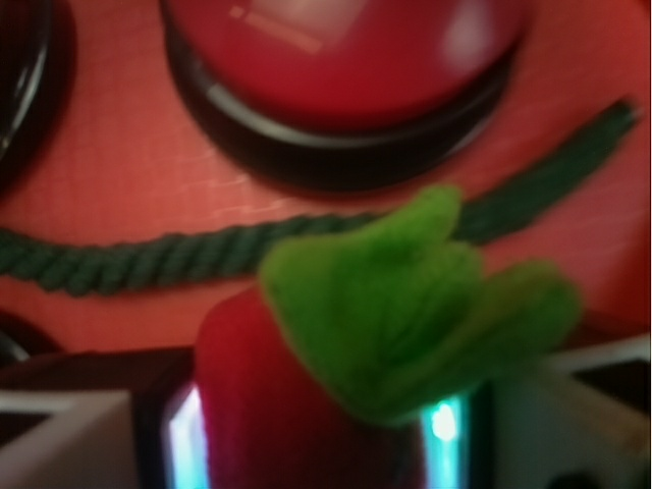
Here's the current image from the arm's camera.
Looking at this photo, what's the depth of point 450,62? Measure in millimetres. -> 65 millimetres
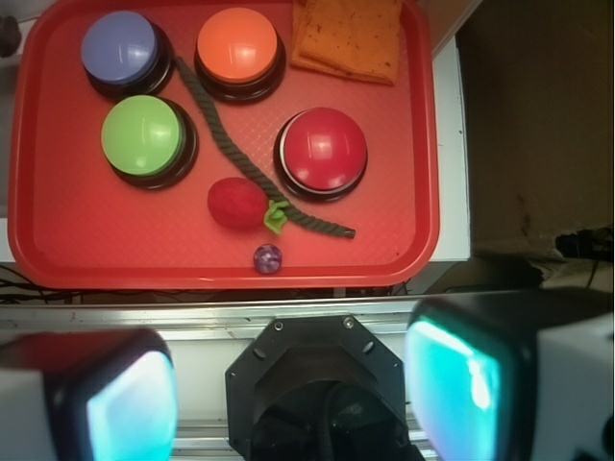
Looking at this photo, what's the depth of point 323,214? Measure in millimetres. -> 300 millimetres
